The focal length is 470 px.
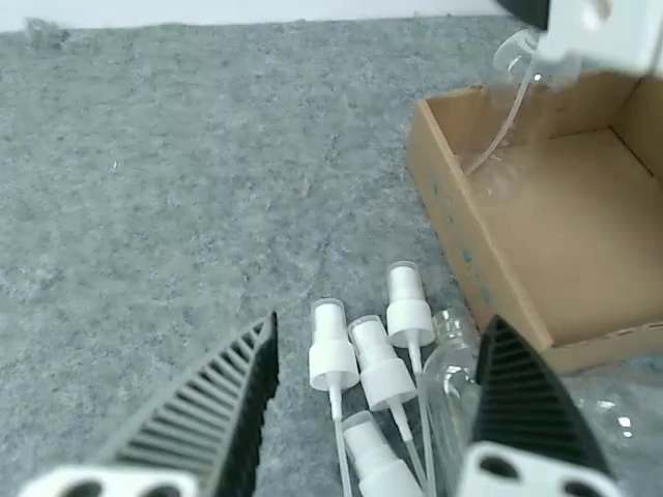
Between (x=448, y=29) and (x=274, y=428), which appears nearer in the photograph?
(x=274, y=428)

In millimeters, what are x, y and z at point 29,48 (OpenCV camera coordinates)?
(-286, -194, 443)

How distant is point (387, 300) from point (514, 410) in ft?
0.64

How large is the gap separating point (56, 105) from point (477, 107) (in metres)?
0.35

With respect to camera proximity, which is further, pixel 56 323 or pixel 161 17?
pixel 161 17

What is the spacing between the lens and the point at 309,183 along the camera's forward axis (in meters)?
0.35

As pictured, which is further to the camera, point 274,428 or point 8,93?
point 8,93

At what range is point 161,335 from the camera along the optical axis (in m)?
0.28

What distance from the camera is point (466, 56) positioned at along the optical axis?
0.42m

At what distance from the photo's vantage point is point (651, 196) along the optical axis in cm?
31.9

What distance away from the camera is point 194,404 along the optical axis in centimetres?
9.1

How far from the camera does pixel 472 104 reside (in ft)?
1.00

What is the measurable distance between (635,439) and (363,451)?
13.8 centimetres

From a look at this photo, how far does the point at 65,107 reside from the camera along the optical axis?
1.318 feet

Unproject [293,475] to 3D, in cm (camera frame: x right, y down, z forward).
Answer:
(-1.9, 11.7, 24.5)

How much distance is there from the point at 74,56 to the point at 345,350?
15.30 inches

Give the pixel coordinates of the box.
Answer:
[457,238]

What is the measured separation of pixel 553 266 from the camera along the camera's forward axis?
297 millimetres
